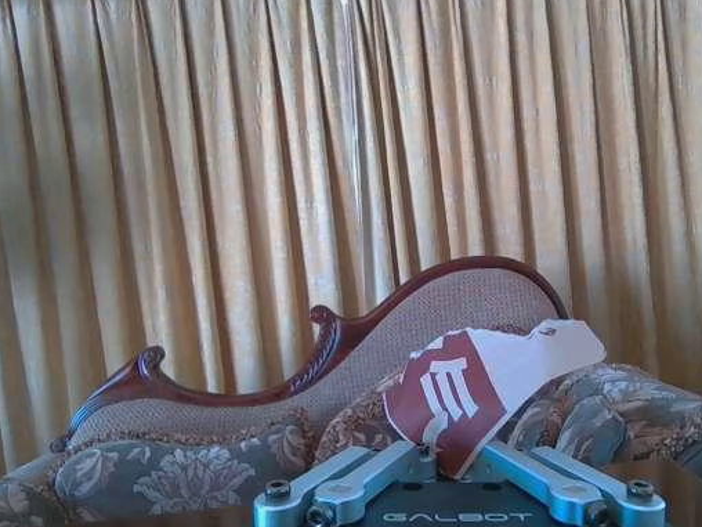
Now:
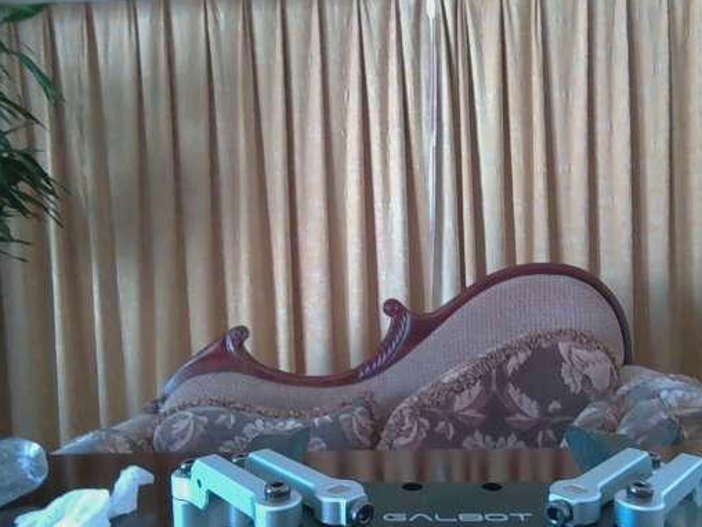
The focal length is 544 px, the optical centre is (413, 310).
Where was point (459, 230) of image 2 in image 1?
[389, 226]
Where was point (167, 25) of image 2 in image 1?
[49, 16]
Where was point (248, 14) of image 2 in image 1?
[142, 3]
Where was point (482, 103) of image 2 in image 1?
[404, 92]
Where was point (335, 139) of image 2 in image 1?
[249, 136]
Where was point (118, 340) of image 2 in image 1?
[20, 371]
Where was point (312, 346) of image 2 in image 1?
[242, 361]
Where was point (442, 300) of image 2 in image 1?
[376, 302]
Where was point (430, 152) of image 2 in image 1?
[353, 147]
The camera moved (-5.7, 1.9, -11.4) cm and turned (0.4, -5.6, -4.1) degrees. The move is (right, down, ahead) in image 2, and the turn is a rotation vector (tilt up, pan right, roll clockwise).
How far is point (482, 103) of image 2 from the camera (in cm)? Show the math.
In image 1: (404, 92)
Lens distortion: small
Without the rotation = (404, 92) rotated by (-0.4, 5.6, 4.1) degrees = (473, 97)
Shift in x = 473 − 482 = -9 px, too small to triangulate
Estimated depth ≈ 238.6 cm
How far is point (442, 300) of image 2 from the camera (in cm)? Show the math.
In image 1: (376, 302)
Lens distortion: small
Without the rotation = (376, 302) rotated by (-0.4, 5.6, 4.1) degrees = (430, 305)
Shift in x = 430 − 442 = -12 px
Pixels from centre = 430 − 413 = 17 px
Depth = (focal length × move right − pixels from centre × move ahead) / shift = (544 × (-5.7) − 17 × (-11.4)) / (-12) = (-3100.8 − (-193.8)) / (-12) = -2907 / (-12) = 242.2 cm
